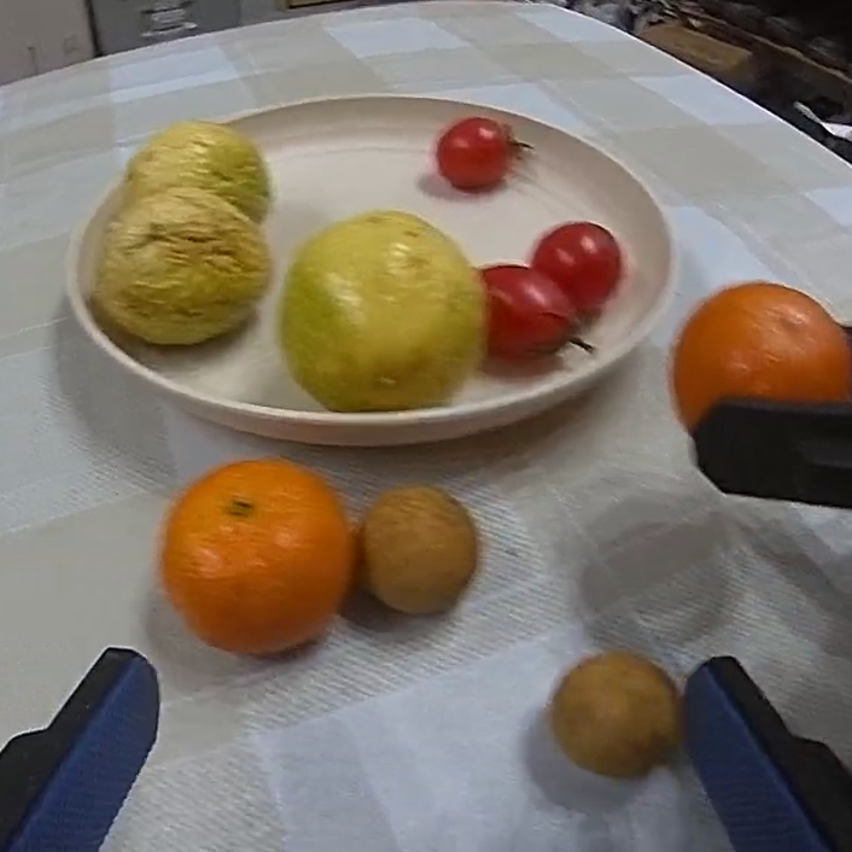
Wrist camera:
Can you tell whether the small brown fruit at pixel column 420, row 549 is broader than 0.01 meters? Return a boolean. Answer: True
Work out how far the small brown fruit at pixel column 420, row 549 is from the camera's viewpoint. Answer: Around 7.2 inches.
